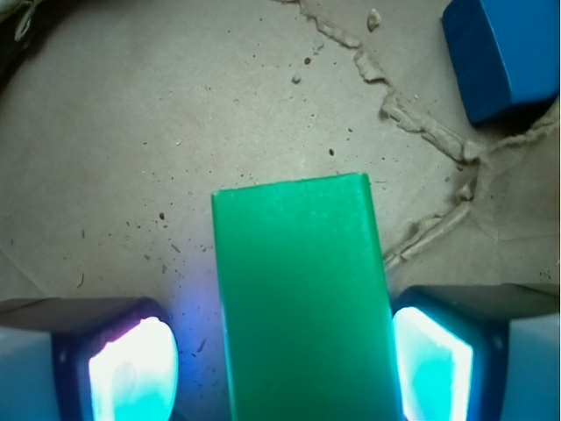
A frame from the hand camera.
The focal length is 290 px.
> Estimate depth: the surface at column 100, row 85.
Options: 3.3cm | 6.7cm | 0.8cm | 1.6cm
6.7cm
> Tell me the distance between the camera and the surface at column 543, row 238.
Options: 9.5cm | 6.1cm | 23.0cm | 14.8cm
6.1cm
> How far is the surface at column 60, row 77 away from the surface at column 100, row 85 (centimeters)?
1.1cm
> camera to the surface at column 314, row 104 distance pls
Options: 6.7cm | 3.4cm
6.7cm
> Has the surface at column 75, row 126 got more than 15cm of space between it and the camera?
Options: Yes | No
No
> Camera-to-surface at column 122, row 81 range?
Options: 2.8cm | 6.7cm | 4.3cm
6.7cm
